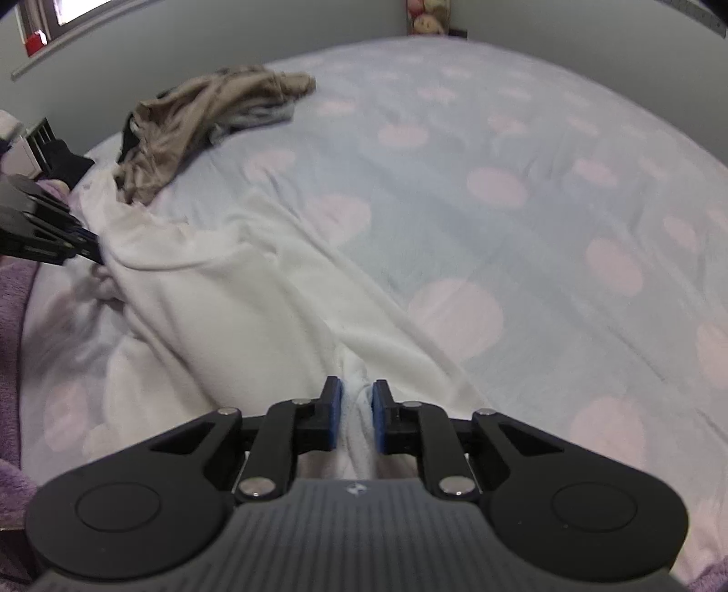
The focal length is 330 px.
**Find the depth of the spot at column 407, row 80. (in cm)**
~56.8cm

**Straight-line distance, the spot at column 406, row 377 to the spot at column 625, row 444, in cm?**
~17.0cm

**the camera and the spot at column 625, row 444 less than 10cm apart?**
no

